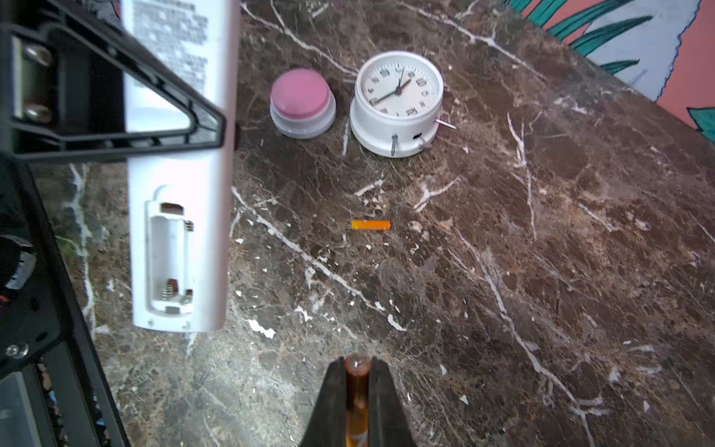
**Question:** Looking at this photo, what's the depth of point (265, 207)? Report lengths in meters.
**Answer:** 0.296 meters

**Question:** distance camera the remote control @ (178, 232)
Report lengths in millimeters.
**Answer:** 141 millimeters

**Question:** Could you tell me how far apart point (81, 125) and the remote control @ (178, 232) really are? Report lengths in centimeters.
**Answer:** 5.9 centimeters

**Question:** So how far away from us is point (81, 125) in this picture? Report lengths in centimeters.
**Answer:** 11.4 centimeters

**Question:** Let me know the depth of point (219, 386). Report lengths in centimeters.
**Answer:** 23.5 centimeters

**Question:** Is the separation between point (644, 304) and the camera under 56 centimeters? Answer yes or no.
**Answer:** yes

